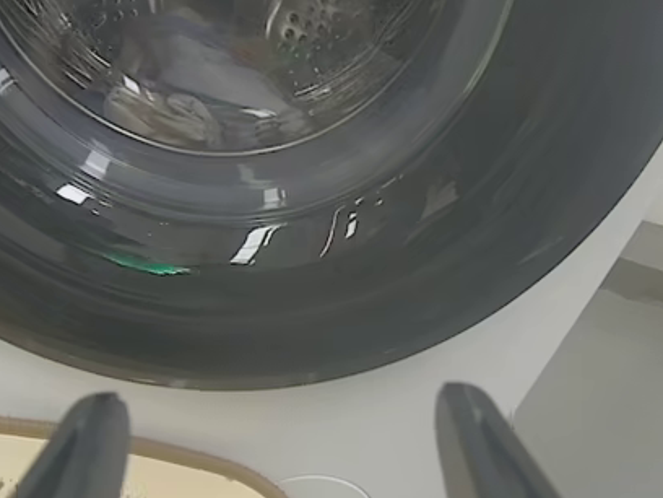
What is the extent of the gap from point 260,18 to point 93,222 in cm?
14.0

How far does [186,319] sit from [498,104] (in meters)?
0.199

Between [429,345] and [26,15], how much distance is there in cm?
27.9

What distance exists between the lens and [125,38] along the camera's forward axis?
0.424m

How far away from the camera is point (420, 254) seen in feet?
1.404

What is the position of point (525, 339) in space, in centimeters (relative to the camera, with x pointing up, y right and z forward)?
(-6.0, 12.6, 52.0)

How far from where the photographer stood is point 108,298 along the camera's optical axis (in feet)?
1.413

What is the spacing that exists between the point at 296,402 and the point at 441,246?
6.61 inches

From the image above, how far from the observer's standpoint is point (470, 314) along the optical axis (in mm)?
443

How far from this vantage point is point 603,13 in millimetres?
371

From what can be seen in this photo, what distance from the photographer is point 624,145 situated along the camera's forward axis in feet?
1.300

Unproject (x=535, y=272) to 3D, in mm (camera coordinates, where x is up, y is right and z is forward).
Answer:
(-14, 110, 434)

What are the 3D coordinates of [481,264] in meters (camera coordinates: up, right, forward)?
(-0.009, 0.080, 0.428)

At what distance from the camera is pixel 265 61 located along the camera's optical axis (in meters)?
0.431

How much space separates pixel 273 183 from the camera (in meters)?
0.453

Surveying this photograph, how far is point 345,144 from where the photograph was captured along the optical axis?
44.5cm
